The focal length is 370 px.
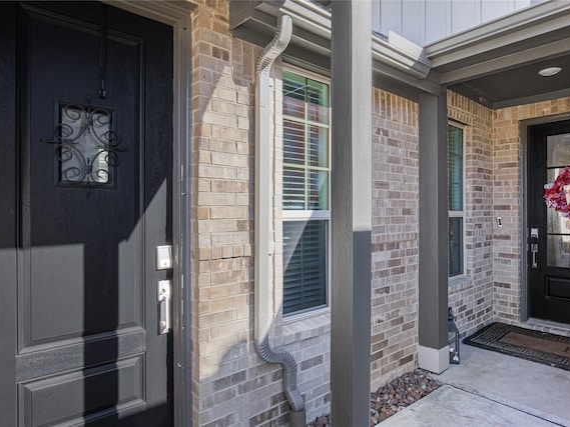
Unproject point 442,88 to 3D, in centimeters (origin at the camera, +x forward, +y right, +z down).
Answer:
(329, 141, -112)

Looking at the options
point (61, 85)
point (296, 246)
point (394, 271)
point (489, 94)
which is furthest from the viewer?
point (489, 94)

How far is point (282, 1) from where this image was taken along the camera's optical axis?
1988 millimetres

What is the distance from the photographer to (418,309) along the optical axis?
11.0 ft

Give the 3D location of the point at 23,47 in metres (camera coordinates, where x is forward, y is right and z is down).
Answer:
(1.58, -1.09, -0.69)

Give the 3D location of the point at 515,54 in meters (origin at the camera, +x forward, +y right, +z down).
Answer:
(2.72, 1.71, -1.18)

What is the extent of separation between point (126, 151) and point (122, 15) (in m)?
0.65

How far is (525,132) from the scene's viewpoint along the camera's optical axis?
4.39 metres

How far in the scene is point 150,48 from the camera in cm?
190

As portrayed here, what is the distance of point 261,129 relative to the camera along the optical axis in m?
2.10

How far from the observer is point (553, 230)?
427cm

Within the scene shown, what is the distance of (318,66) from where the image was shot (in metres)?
2.53

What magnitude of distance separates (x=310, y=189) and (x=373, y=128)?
0.79 metres

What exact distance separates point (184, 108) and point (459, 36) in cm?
216

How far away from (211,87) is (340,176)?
0.91 meters

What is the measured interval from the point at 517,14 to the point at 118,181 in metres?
2.68

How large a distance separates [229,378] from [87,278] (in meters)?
0.91

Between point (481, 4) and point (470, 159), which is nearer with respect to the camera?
point (481, 4)

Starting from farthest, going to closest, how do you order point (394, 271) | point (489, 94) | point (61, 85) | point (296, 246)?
1. point (489, 94)
2. point (394, 271)
3. point (296, 246)
4. point (61, 85)

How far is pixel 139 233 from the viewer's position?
1.86 m

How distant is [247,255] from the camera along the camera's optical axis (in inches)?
82.9

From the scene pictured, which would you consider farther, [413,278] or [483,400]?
[413,278]

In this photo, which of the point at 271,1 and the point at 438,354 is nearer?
the point at 271,1
